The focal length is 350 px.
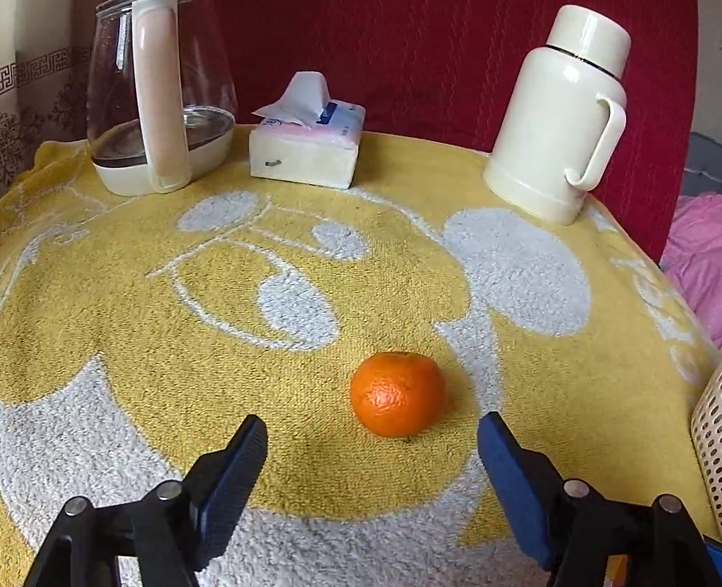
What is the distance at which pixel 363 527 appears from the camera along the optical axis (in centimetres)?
11.4

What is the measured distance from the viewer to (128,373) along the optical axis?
0.143 metres

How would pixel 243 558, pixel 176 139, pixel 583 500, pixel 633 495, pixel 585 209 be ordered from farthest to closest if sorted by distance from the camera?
pixel 585 209
pixel 176 139
pixel 633 495
pixel 243 558
pixel 583 500

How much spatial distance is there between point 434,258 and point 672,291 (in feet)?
1.102

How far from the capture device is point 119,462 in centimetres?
11.2

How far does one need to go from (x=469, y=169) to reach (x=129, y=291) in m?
0.366

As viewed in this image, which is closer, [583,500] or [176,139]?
[583,500]

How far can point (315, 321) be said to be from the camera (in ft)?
0.611

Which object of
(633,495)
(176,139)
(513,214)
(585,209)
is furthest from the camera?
(585,209)

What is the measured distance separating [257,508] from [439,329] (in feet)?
0.438

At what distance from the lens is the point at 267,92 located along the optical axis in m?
0.703

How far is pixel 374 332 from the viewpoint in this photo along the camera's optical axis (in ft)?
0.609

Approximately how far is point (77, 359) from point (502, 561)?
225 mm

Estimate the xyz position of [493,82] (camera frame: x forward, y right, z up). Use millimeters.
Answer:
(704, 311, 518)

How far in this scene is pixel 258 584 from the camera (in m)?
0.090

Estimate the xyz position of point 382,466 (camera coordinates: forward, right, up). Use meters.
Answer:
(0.134, 0.009, -0.071)

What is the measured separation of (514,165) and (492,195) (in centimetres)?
4.3

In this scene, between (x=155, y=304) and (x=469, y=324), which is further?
(x=469, y=324)

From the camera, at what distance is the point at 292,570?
9.7cm

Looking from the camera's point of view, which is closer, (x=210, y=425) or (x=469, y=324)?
(x=210, y=425)

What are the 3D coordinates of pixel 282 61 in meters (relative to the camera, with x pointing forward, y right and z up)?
(0.668, -0.181, 0.532)

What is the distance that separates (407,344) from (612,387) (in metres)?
0.142

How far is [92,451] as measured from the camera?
11.1 cm
